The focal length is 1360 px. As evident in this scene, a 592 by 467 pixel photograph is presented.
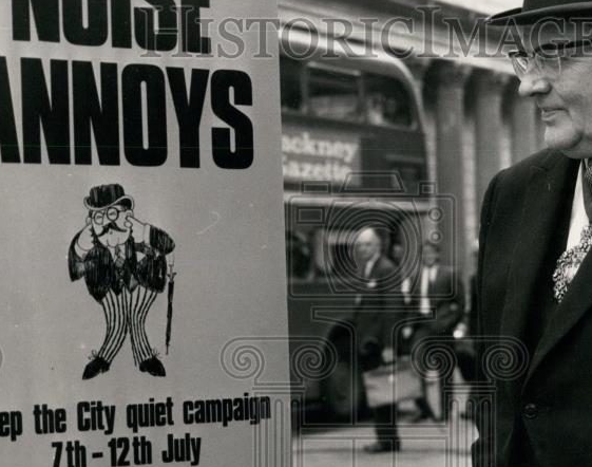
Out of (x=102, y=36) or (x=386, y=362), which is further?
(x=386, y=362)

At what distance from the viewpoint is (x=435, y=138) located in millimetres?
13139

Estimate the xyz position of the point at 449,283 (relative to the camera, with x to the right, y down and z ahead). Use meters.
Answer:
(1.45, 0.47, 12.84)

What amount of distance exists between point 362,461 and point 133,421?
677 centimetres

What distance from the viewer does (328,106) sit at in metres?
11.9

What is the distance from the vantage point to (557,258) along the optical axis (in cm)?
262

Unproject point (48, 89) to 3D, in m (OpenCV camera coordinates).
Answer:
(-0.55, -0.32, 3.04)

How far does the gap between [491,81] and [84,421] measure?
676 cm

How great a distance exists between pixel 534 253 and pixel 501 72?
7.37 m

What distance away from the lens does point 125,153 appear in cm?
309

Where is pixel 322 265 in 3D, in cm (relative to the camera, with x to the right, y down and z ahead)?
(25, 30, 1285)

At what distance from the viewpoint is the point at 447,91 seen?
12570 mm

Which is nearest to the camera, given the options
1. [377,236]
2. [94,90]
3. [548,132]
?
[548,132]

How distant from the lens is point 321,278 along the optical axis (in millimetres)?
13034

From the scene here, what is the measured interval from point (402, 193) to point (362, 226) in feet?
5.46

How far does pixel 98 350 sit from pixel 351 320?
958 centimetres

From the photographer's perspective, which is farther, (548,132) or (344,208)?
(344,208)

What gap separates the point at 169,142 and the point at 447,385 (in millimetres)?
7426

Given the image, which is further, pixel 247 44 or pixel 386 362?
pixel 386 362

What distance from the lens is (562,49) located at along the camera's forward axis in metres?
2.56

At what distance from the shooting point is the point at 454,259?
1327 centimetres

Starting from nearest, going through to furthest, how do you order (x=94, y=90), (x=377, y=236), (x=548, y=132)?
(x=548, y=132) < (x=94, y=90) < (x=377, y=236)

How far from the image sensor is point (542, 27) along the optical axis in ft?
8.47
